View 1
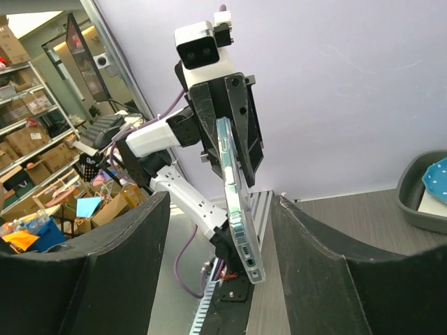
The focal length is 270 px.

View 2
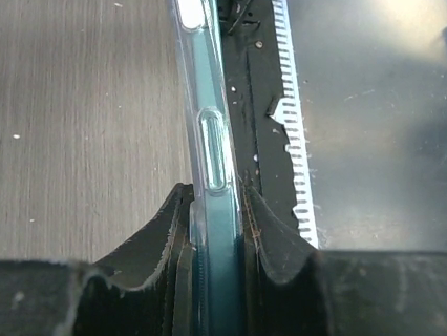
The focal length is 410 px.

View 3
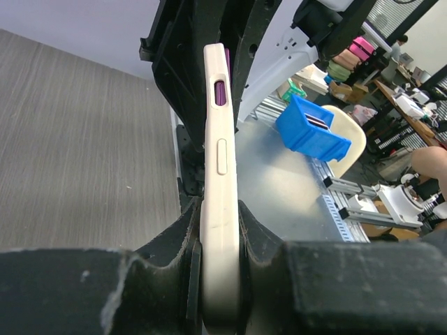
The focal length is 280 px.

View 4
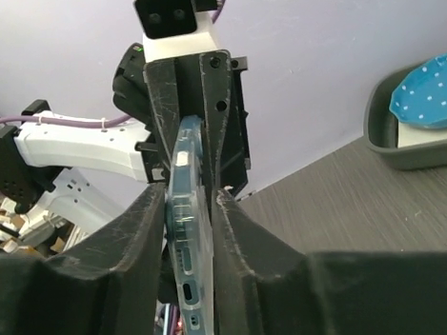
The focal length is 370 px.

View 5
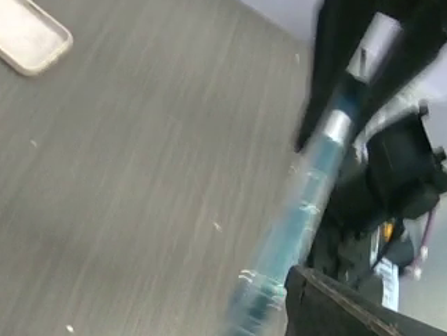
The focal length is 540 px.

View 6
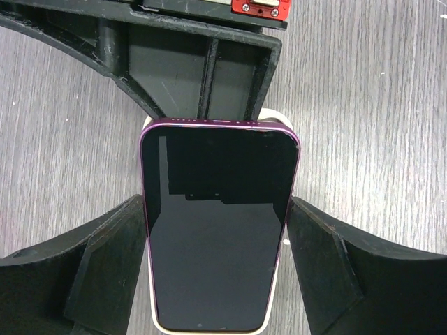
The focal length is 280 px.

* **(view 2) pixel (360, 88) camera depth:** 56.2 centimetres.
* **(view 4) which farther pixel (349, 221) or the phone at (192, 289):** Pixel (349, 221).
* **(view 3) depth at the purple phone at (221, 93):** 12.6 centimetres.
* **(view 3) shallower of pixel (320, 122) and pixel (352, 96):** Pixel (320, 122).
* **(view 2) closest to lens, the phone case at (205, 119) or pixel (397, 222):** The phone case at (205, 119).
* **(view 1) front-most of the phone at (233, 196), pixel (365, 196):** The phone at (233, 196).
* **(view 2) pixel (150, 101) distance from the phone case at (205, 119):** 35.8 centimetres.
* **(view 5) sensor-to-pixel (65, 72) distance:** 53.7 centimetres.
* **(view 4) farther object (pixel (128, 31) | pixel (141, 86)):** Pixel (128, 31).
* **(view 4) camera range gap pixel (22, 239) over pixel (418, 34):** 68.3 centimetres.
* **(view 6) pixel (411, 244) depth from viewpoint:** 17.6 centimetres.
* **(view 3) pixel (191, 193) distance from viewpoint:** 54.1 centimetres.
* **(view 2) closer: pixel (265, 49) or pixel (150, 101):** Pixel (150, 101).
